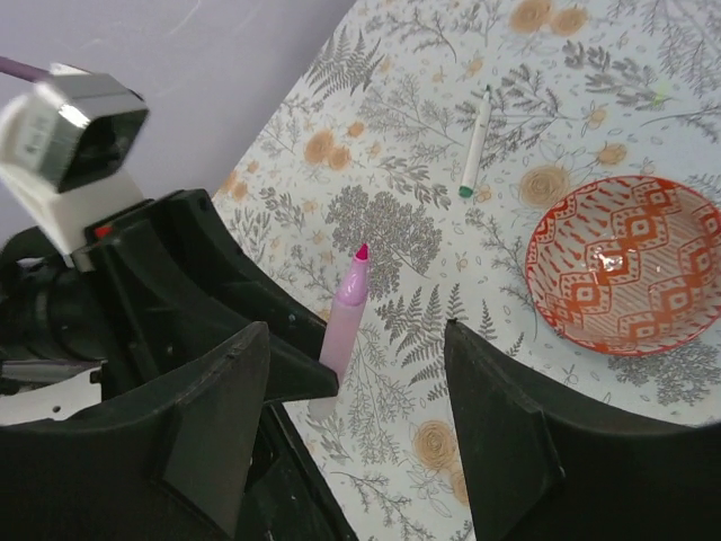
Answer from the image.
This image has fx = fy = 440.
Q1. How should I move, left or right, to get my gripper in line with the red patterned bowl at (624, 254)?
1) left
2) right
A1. 2

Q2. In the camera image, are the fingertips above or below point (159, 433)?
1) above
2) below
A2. 1

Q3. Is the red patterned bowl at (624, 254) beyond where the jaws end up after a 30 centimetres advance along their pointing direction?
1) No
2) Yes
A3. 1

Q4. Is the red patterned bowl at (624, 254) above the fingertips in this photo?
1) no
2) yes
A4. 2

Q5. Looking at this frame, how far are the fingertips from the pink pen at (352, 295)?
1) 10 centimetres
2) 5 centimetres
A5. 2

